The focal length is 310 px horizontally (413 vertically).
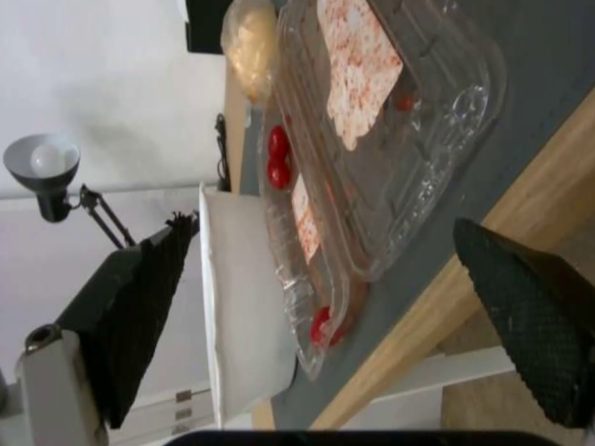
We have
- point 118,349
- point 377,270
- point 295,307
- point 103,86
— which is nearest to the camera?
point 118,349

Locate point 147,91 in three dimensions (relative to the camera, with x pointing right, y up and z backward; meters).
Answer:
(-0.373, 0.245, -0.775)

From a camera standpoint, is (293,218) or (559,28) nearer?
(559,28)

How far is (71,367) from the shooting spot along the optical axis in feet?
0.214

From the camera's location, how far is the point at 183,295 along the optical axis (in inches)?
47.13

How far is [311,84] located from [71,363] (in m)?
0.240

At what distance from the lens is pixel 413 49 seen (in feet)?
0.492

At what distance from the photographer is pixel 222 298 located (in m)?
0.298

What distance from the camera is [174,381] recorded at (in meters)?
0.986

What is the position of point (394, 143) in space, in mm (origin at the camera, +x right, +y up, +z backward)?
(52, 32, -169)

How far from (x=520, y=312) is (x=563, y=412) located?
20mm

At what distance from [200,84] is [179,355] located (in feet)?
2.173

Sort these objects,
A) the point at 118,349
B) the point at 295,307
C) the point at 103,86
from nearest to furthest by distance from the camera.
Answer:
the point at 118,349
the point at 295,307
the point at 103,86

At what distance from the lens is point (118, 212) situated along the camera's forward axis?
95.7 cm

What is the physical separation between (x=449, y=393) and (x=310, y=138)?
1.244m

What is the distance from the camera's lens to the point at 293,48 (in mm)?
303

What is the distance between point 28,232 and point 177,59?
610 millimetres

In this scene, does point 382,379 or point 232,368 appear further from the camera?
point 232,368

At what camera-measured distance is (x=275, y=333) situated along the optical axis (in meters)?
0.334

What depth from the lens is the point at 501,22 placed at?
109mm

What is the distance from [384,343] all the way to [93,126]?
2.817ft

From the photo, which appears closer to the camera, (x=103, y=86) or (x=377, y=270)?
(x=377, y=270)

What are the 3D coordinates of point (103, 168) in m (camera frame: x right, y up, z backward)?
(-0.543, 0.114, -0.876)
